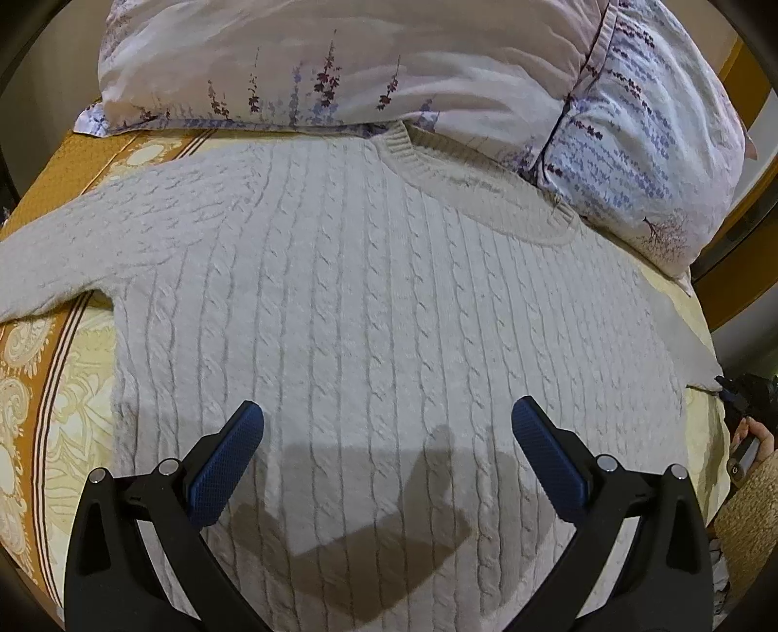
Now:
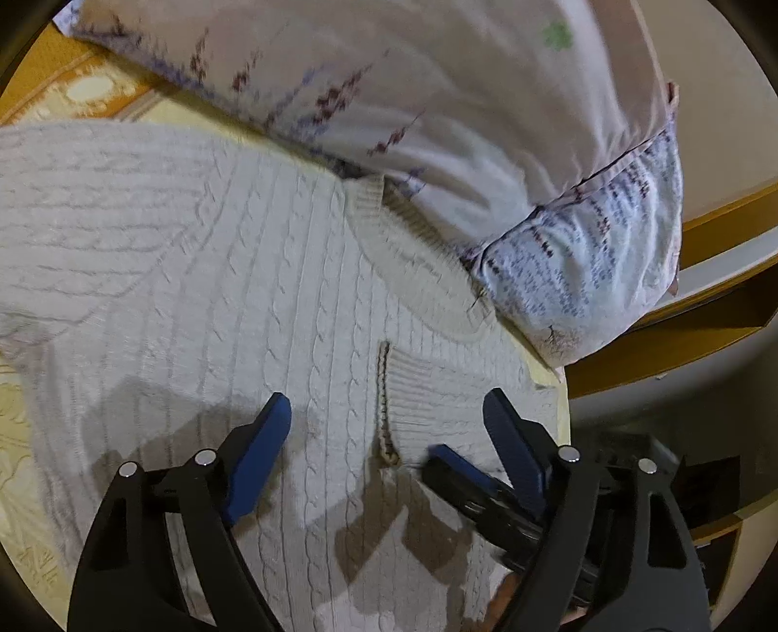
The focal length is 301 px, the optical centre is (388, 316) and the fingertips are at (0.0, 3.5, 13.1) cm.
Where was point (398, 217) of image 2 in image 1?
[435, 151]
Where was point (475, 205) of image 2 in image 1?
[495, 112]
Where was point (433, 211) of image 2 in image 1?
[461, 132]
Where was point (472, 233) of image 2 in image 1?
[510, 139]
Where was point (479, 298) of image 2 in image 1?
[555, 206]
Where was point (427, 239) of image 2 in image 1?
[474, 163]
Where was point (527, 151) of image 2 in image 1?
[508, 46]
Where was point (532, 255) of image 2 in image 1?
[583, 143]
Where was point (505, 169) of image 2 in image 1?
[500, 70]
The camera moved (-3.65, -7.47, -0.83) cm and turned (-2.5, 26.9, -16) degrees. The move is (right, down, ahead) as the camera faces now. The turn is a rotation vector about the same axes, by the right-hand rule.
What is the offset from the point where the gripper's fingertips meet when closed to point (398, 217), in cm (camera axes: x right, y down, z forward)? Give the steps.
Match in image 1: (435, 151)
Lens distortion: too large to triangulate
Depth ≈ 24.5 cm
Right of the camera ≈ 0.9 cm
Down from the camera ≈ -8.4 cm
Offset = (right, down, depth) − fingertips = (0.9, -8.4, 24.5) − (0.0, 3.5, 13.1) = (0.9, -11.9, 11.4) cm
Would closing now pinch that exact spot? no
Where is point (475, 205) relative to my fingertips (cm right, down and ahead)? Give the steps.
Match in image 1: (495, 112)
Lens distortion: too large to triangulate
Depth ≈ 23.9 cm
Right of the camera ≈ 7.5 cm
Down from the camera ≈ -9.5 cm
Offset = (right, down, depth) − fingertips = (7.5, -9.5, 23.9) − (0.0, 3.5, 13.1) = (7.5, -13.0, 10.8) cm
Would closing now pinch that exact spot? no
